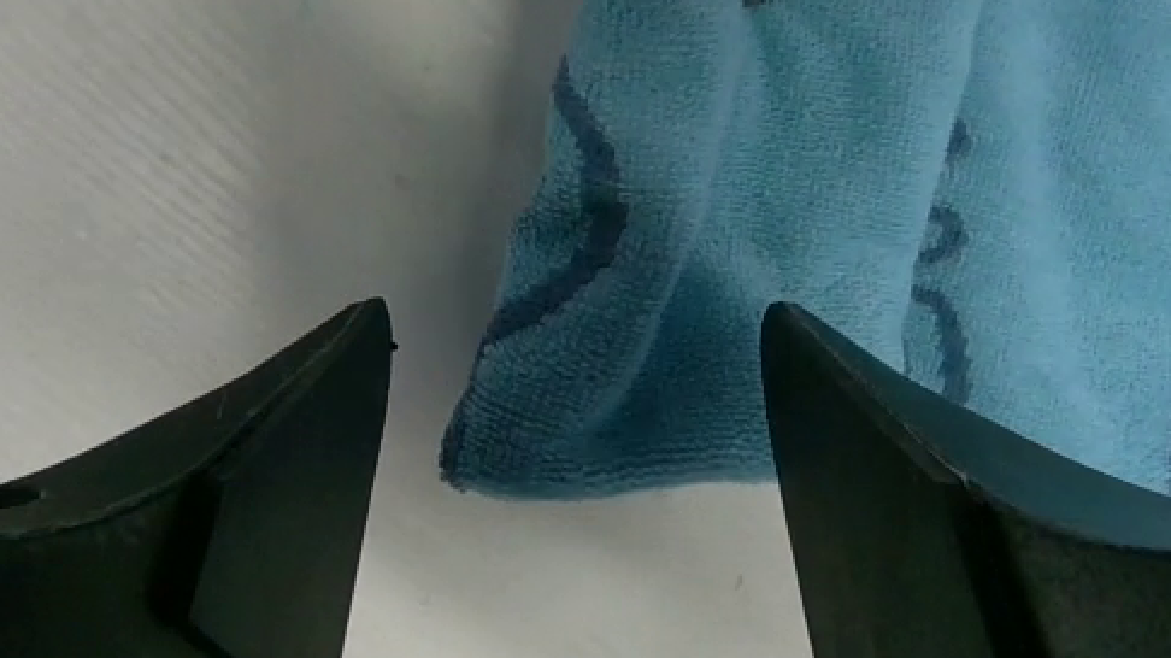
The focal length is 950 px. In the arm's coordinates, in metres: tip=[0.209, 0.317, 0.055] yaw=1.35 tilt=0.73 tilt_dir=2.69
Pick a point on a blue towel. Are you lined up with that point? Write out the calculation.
Blue towel: at (1010, 150)
Spot straight below the gripper: (567, 316)
Error right in the picture: about 0.096 m
Error up in the picture: about 0.023 m
Picture right, in the arm's axes = (cos(yaw), sin(yaw)) = (cos(1.35), sin(1.35)) = (0.219, 0.976)
Picture up, in the arm's axes = (-sin(yaw), cos(yaw)) = (-0.976, 0.219)
Move = error right * picture right + error up * picture up = 0.096 * (0.219, 0.976) + 0.023 * (-0.976, 0.219) = (-0.001, 0.099) m
Goal = tip + move = (0.209, 0.317) + (-0.001, 0.099) = (0.208, 0.416) m
Length of the move = sqrt((-0.001)^2 + 0.099^2) = 0.099 m
Lined up (within 0.02 m)? 0.099 >= 0.02, so no
